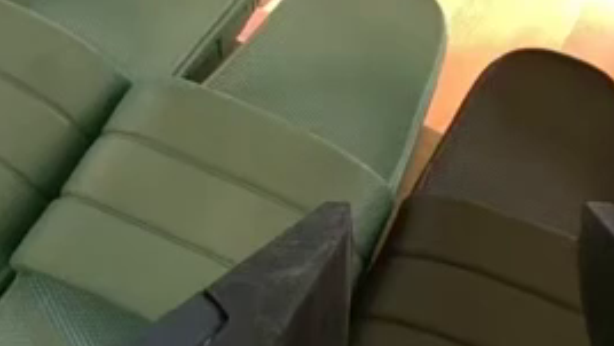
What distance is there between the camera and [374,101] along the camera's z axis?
0.277m

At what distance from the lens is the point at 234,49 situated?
11.55 inches

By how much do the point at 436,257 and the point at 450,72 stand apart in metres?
0.376

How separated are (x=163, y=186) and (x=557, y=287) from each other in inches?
4.54

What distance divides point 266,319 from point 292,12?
9.38 inches

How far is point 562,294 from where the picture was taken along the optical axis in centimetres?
20.8

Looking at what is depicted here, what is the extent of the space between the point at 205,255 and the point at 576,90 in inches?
6.55

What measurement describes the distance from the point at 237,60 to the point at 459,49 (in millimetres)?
346

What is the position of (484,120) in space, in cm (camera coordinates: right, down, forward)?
(6.7, -2.0, 27.4)

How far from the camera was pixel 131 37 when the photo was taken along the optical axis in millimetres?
279

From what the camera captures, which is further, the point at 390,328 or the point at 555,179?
the point at 555,179

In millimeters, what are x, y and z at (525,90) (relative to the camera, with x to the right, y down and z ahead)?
(87, -33, 286)

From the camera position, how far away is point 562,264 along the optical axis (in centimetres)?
21.2

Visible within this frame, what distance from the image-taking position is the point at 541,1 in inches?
24.75

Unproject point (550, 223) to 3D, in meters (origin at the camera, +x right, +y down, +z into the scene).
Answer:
(0.082, 0.017, 0.244)

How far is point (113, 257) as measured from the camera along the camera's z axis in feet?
0.676

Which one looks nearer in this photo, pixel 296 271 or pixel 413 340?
pixel 296 271

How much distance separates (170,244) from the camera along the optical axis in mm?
211

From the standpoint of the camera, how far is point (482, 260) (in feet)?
0.693

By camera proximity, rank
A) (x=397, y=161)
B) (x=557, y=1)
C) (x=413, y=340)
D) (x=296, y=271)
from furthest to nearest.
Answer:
1. (x=557, y=1)
2. (x=397, y=161)
3. (x=413, y=340)
4. (x=296, y=271)

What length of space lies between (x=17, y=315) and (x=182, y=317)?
0.495ft

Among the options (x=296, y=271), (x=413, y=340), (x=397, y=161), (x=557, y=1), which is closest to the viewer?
(x=296, y=271)
